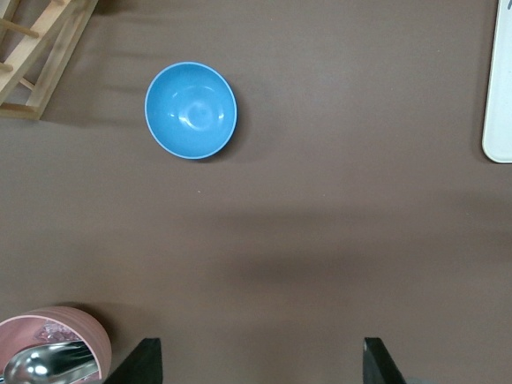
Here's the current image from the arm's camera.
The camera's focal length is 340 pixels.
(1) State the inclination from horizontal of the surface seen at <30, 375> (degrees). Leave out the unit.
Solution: 34
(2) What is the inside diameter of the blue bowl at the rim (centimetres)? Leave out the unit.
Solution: 12.2
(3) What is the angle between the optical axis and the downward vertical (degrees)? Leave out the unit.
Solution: 12
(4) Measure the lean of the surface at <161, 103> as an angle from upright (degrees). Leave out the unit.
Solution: 42
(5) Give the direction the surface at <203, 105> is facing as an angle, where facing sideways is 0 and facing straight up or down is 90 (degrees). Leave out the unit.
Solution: 83
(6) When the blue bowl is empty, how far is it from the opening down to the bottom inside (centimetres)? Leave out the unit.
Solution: 3.7
